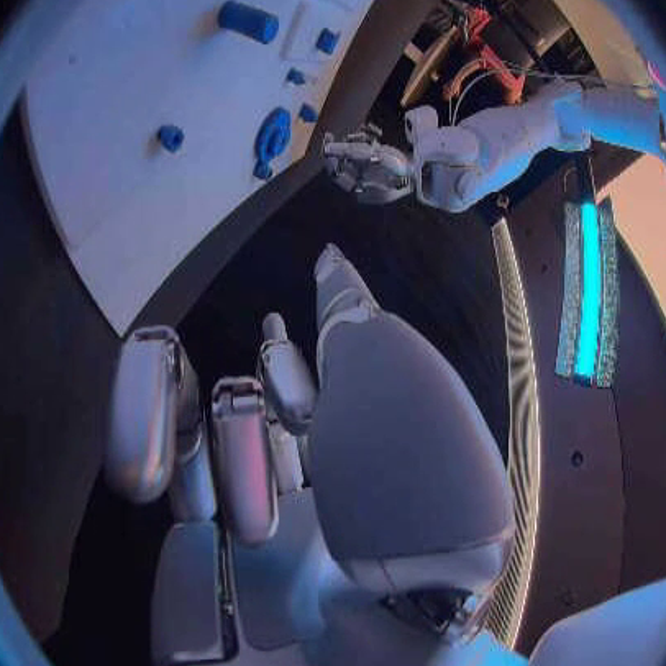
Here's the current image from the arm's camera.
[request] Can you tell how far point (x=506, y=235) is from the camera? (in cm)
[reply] Close to 208.3cm.
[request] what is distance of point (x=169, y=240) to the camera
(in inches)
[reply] Looks like 7.0in.
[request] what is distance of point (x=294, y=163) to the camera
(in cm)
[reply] About 37.4cm.
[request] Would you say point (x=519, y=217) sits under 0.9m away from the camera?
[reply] no
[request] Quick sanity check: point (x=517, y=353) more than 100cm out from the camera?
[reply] yes
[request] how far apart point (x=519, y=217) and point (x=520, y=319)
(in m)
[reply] Roughly 1.407m.
